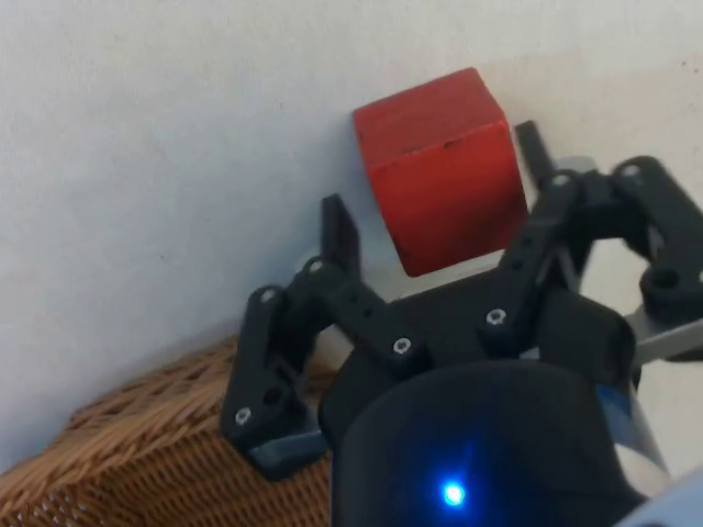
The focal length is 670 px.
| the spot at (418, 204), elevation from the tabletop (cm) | 5.1 |
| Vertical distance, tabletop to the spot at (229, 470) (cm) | 1.6 |
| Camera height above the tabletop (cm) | 24.7 |
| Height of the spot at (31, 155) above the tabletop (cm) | 0.0 |
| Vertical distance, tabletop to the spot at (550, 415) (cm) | 17.4 |
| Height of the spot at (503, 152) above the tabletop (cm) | 5.1 |
